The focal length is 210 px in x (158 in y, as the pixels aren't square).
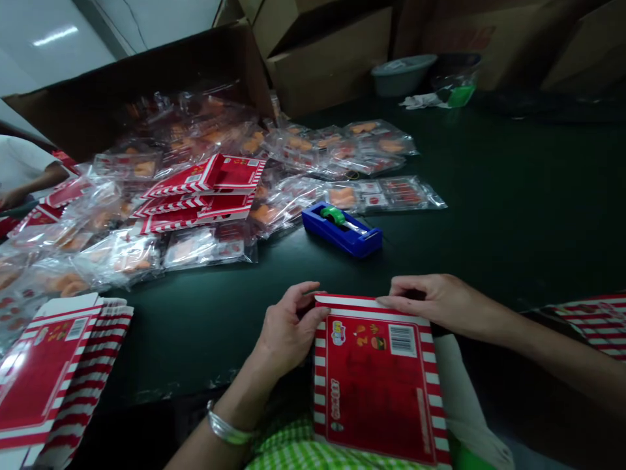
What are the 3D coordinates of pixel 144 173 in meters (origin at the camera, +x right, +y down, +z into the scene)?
(-0.491, -0.243, 0.502)

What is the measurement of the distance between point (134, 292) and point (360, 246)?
47.7cm

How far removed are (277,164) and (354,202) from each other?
0.282 metres

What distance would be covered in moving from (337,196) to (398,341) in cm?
37.3

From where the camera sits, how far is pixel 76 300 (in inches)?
11.55

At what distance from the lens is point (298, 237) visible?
46.6 centimetres

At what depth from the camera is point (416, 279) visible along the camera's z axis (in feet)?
0.892

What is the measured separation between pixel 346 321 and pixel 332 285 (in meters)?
0.116

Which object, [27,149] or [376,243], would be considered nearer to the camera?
[376,243]

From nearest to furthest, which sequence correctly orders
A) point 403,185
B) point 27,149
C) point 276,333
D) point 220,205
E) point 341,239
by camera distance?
point 276,333, point 341,239, point 220,205, point 403,185, point 27,149

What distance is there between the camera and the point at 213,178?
1.320ft

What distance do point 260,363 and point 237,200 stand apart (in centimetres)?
37.5

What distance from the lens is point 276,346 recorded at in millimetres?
221

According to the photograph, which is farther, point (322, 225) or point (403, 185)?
point (403, 185)

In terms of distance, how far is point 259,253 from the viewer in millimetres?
434

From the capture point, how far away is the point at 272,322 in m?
0.239

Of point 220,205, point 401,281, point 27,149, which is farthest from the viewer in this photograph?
point 27,149

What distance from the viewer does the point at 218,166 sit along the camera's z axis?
425mm

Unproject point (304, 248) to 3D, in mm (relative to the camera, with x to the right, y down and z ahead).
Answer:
(-21, 38, 445)

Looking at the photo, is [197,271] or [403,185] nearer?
[197,271]

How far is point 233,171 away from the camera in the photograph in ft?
1.525

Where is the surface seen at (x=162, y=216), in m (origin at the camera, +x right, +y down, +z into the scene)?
(-0.381, -0.063, 0.450)

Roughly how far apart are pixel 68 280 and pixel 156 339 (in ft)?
0.923
